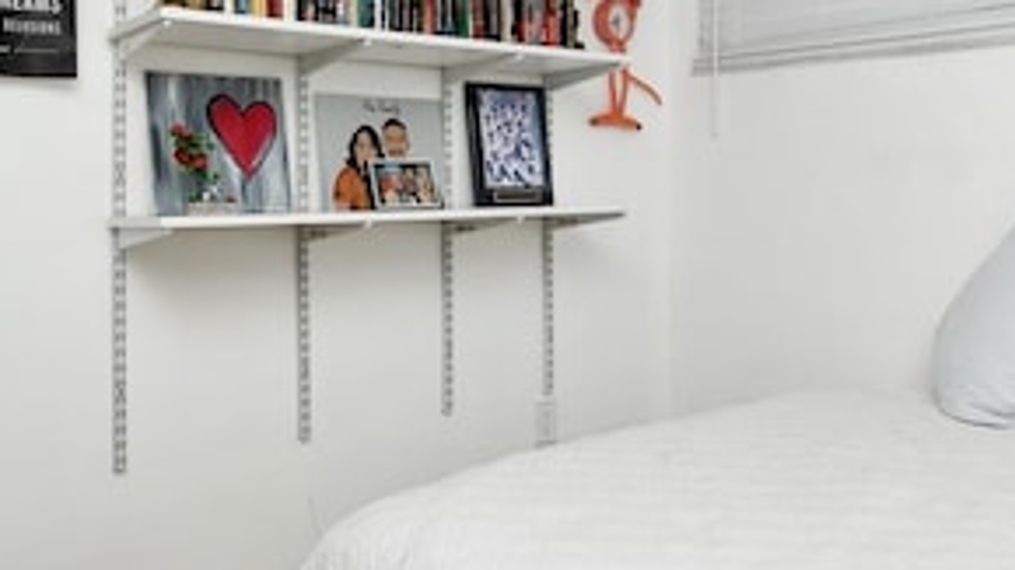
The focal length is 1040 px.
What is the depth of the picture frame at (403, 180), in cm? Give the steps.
Edges: (374, 183), (437, 183)
True size ~ 14.4 cm
Size in the image = 437 - 374 = 63 px
Depth = focal length * true size / size in the image = 1040 * 14.4 / 63 = 237.7 cm
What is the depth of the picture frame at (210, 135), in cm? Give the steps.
Edges: (148, 143), (287, 143)
True size ~ 28.0 cm
Size in the image = 287 - 148 = 139 px
Depth = focal length * true size / size in the image = 1040 * 28.0 / 139 = 209.5 cm
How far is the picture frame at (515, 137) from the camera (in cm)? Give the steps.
Edges: (505, 84), (513, 207)
True size ~ 30.7 cm
Size in the image = sqrt((513 - 505)**2 + (207 - 84)**2) = 123 px
Depth = focal length * true size / size in the image = 1040 * 30.7 / 123 = 259.6 cm
